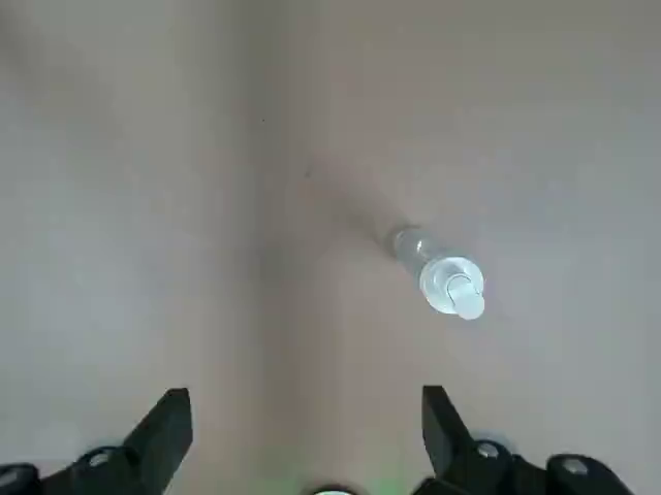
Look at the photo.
As the crow flies, point <111, 199> to the condiment bottle near <443, 277> is 51.1 cm.
In camera coordinates, point <230, 218> has a depth of 61.5 cm.
distance from point <405, 408> to point <408, 94> is roughly 50.5 cm
The distance from the camera to the condiment bottle near <443, 277> is 39.2 cm.
From point <284, 307> to point <230, 218> it is 16.5 cm.
Relative to the camera, point <408, 94> sits at a depth of 57.8 cm.
Point <480, 389> sits 66.6 cm from the camera.
